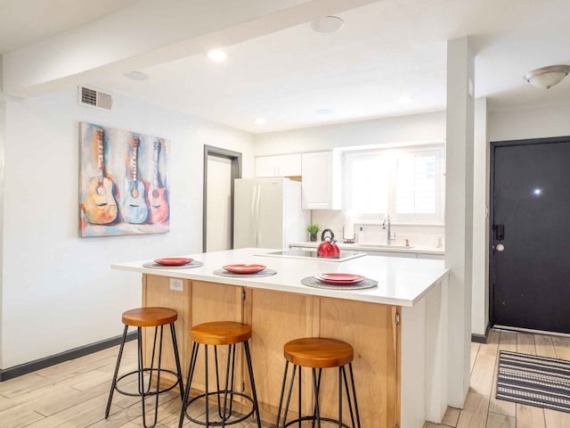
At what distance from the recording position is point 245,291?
7.89 ft

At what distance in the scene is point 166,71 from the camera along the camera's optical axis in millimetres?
3238

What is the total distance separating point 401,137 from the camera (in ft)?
15.1

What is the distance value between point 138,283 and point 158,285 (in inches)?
55.2

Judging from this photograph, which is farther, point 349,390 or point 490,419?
point 490,419

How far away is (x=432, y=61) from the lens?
2.99 meters

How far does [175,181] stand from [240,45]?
6.80 feet

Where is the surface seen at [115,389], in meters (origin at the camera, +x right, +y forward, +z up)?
(-1.19, 2.72, -1.22)

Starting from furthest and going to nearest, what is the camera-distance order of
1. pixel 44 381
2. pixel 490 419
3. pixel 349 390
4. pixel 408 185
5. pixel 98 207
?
1. pixel 408 185
2. pixel 98 207
3. pixel 44 381
4. pixel 490 419
5. pixel 349 390

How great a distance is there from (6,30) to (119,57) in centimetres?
92

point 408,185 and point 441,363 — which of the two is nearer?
point 441,363

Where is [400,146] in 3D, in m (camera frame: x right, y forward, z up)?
(1.45, 4.88, 0.84)

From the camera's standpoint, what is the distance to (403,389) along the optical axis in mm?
1983

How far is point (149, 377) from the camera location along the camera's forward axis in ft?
9.62

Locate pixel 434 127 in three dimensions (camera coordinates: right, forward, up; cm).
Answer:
(169, 441, 97)

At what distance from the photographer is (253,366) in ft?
7.81

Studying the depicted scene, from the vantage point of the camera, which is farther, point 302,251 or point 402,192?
point 402,192

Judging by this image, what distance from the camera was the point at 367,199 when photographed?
5184 millimetres

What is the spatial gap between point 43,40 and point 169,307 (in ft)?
6.67

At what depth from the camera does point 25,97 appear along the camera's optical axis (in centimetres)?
304

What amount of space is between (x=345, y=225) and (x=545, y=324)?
2.51 metres

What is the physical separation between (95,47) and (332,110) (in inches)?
102

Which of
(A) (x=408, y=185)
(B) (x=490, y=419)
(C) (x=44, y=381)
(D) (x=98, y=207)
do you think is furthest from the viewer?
(A) (x=408, y=185)
